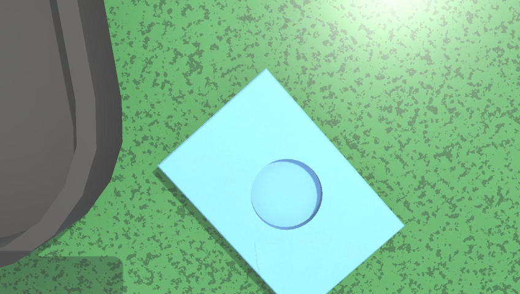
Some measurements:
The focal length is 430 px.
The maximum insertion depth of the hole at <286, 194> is 0.004 m.
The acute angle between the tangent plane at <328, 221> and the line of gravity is 90°.
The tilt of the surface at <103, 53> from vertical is 0°.
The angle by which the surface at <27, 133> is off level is 0°.
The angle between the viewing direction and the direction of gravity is 5°.
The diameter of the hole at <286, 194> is 0.026 m.
